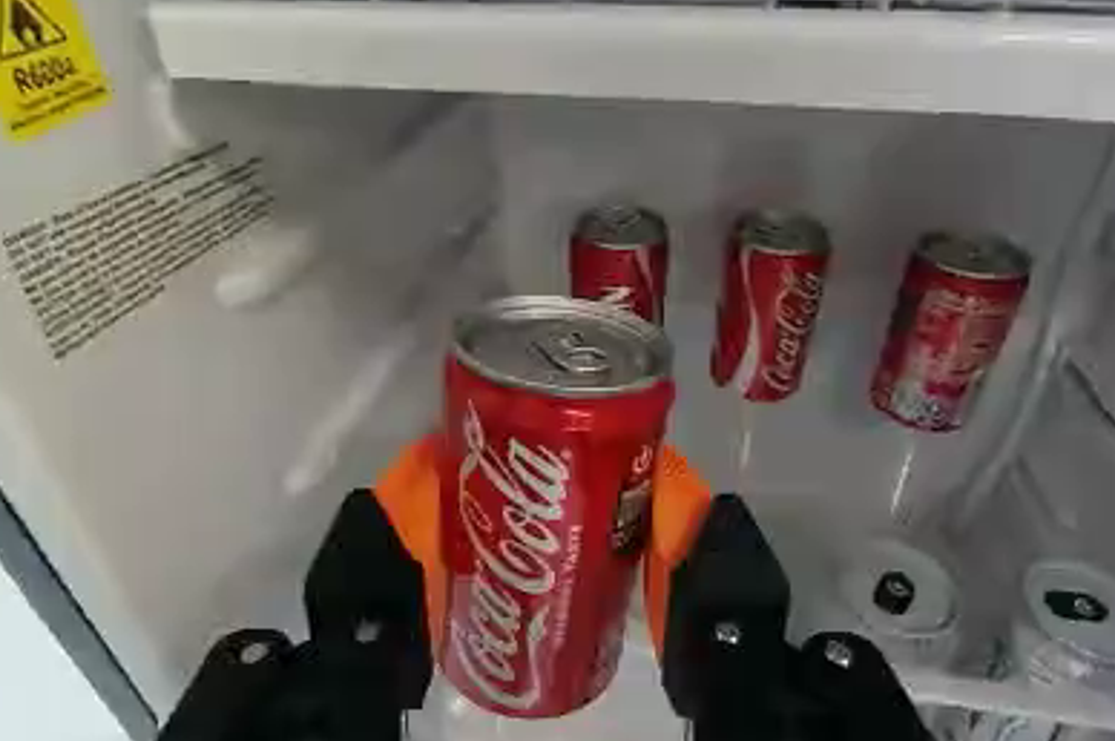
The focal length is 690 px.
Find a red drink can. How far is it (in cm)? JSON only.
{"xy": [969, 277], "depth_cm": 33.9}
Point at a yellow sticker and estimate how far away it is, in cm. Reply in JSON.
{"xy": [12, 4], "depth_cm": 13.9}
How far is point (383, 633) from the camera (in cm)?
12.3
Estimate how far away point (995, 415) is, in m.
0.483
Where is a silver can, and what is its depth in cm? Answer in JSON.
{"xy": [1079, 633], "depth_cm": 30.9}
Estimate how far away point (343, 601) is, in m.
0.123
